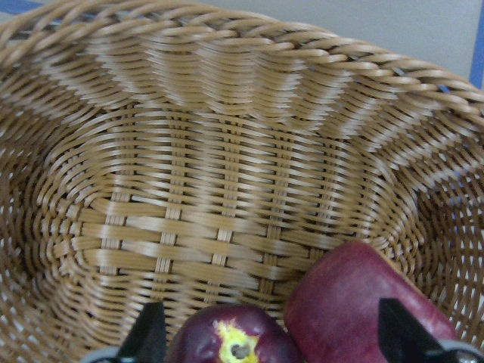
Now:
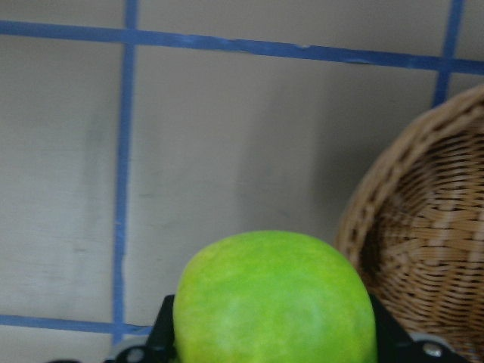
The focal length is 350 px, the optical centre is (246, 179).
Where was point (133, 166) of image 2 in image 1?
out of view
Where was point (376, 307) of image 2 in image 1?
on the gripper
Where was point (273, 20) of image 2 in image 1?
out of view
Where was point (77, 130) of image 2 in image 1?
out of view
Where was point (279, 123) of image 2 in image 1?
out of view
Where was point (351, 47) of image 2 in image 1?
out of view
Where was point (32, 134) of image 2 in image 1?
out of view
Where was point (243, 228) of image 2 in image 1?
out of view
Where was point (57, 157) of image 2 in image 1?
out of view
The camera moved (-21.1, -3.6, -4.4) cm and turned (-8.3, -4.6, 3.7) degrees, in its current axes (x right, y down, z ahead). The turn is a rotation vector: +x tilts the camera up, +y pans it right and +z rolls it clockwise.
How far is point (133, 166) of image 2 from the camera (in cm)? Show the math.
In image 1: out of view, so can't triangulate
Estimated depth ≈ 27.4 cm
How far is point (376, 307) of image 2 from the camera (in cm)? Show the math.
In image 1: it moves with the camera, so can't triangulate
Estimated depth ≈ 14.0 cm
